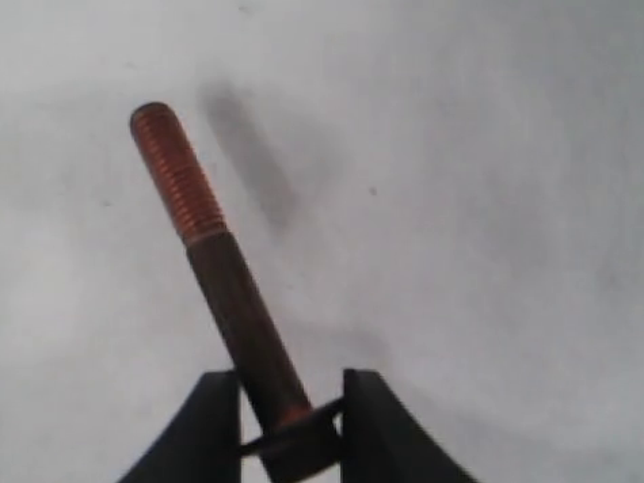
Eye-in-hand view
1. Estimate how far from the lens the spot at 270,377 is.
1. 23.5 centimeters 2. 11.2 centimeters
2. 11.2 centimeters
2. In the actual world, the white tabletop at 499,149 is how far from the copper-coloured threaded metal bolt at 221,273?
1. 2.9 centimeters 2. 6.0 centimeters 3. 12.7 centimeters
2. 6.0 centimeters
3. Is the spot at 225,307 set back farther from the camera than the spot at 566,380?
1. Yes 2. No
2. No
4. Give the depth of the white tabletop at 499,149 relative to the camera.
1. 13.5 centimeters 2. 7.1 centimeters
1. 13.5 centimeters
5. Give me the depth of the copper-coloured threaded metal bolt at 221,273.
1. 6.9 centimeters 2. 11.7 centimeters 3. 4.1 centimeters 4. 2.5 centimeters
2. 11.7 centimeters
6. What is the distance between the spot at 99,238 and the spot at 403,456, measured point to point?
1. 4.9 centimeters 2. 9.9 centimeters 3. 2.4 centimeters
2. 9.9 centimeters
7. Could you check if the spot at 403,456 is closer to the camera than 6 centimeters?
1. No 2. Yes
1. No
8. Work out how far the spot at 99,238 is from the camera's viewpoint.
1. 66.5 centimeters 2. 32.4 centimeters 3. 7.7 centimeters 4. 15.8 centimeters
4. 15.8 centimeters
